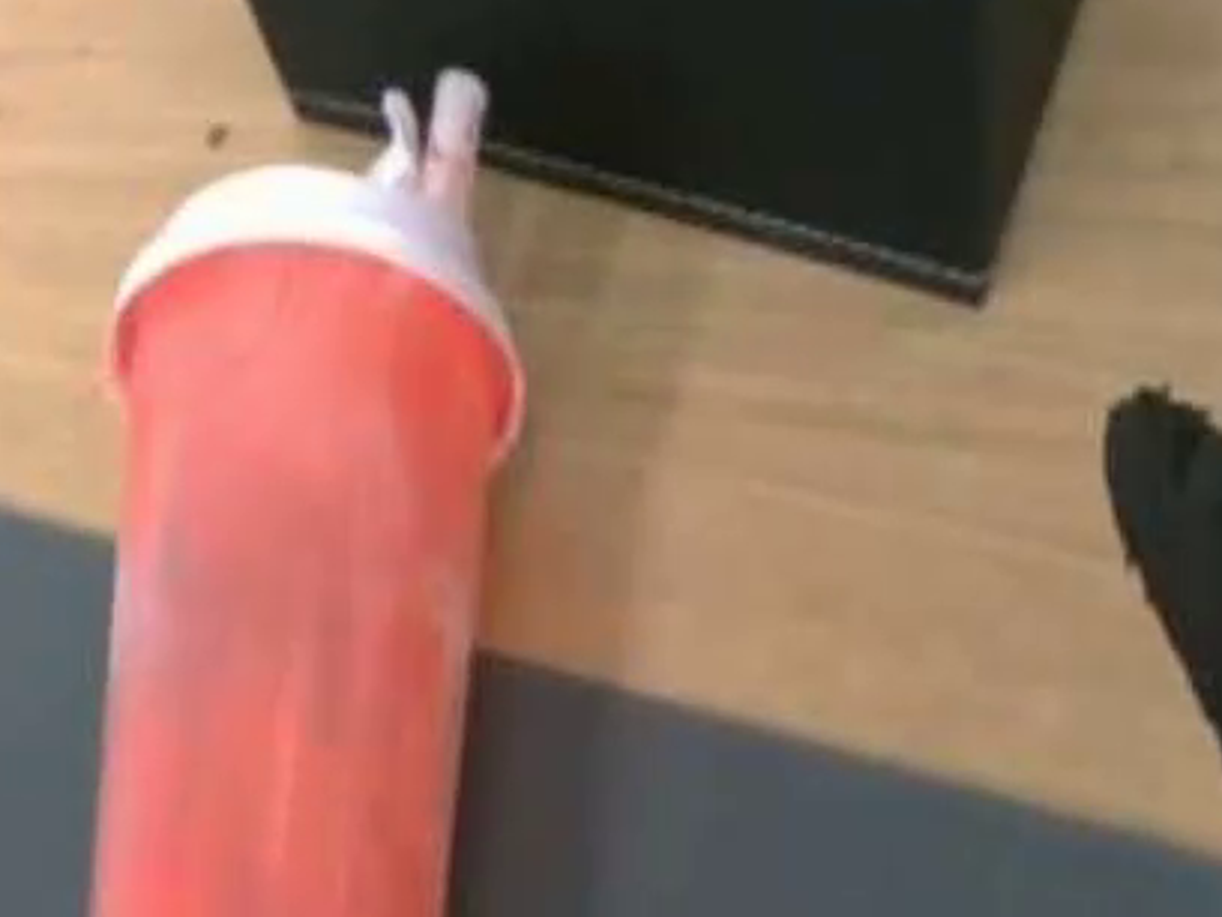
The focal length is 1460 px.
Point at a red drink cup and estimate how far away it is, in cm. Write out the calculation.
Position in the image: (315, 364)
Edge pixels: (105, 717), (458, 736)
Apparent span = √((458 − 105)² + (736 − 717)²) = 354 px
Physical span ≈ 6.7 cm
Distance = focal length × physical span ÷ apparent span = 1460 × 6.7 ÷ 354 = 27.6 cm
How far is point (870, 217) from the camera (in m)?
0.330
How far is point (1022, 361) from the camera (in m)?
0.320
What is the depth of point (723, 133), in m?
0.336
